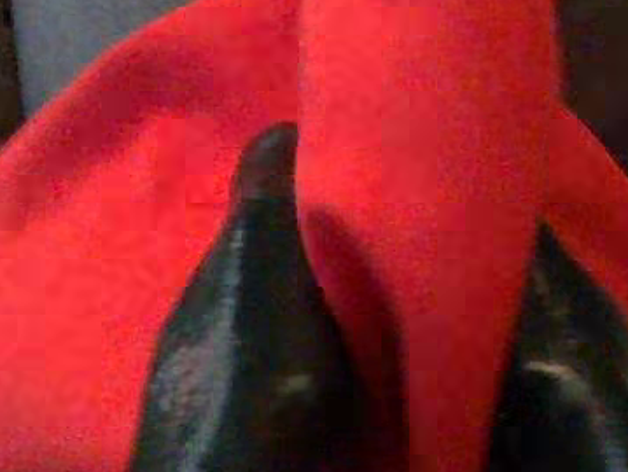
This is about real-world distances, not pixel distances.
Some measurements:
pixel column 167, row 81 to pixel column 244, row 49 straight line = 1.5 cm
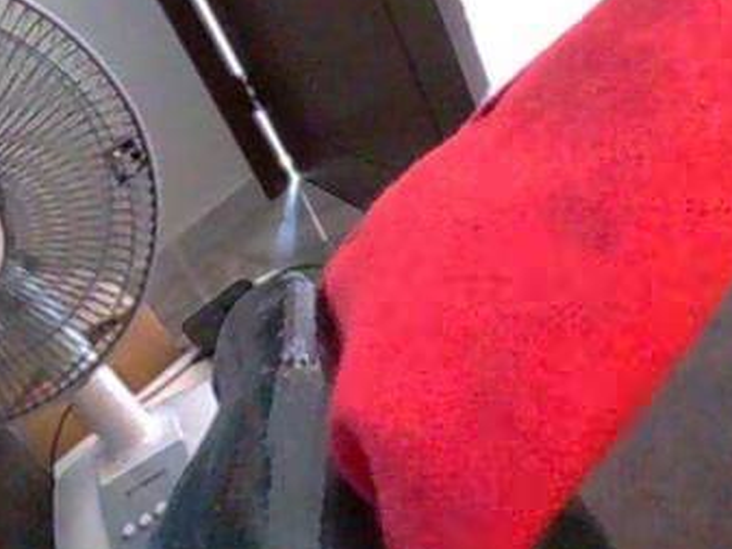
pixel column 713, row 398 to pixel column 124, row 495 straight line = 47.8 cm
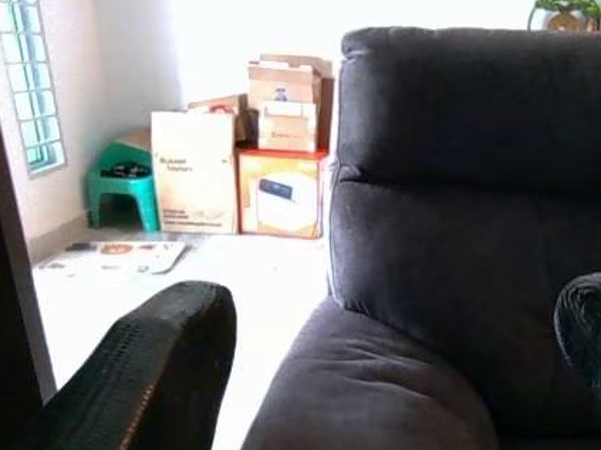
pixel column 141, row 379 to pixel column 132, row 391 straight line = 0.2 cm
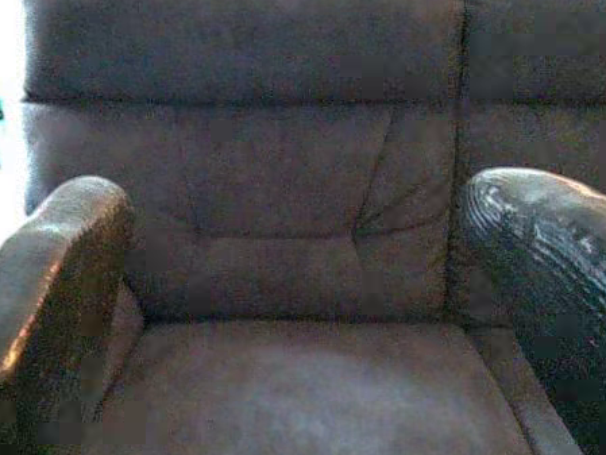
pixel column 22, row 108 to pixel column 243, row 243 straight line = 40.0 cm
